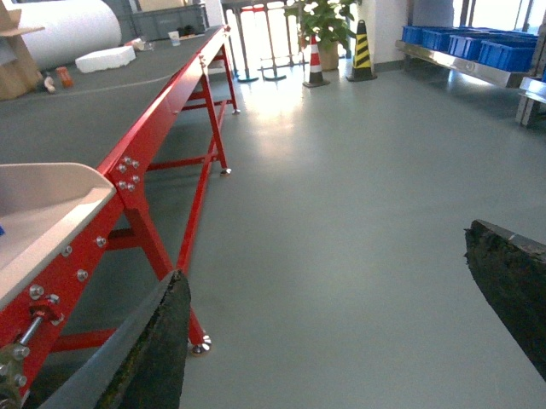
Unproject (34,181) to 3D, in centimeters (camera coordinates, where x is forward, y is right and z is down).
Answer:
(28.9, -20.9, -2.6)

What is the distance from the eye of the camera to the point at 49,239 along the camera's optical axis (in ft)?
0.797

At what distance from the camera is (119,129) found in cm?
92.3

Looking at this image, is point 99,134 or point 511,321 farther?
point 99,134

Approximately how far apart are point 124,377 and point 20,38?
1.934 metres

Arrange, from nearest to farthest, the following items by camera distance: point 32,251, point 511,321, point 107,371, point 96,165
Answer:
point 107,371 → point 511,321 → point 32,251 → point 96,165

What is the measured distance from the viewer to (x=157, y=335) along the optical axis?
75mm

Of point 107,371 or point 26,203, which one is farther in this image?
point 26,203

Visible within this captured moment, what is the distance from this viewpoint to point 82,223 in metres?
0.266

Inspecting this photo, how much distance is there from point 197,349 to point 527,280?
1249mm

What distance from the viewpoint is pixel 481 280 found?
0.323 feet

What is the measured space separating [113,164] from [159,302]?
76.1cm

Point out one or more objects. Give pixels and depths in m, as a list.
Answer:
- long red-framed table (170, 111): 1.167 m

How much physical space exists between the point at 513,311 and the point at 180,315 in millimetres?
84

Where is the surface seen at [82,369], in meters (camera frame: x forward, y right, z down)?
(0.069, -0.040, 0.032)

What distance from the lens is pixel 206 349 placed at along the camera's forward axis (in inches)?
46.99

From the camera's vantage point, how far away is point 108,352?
0.068 metres

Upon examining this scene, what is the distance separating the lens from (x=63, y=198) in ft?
0.982
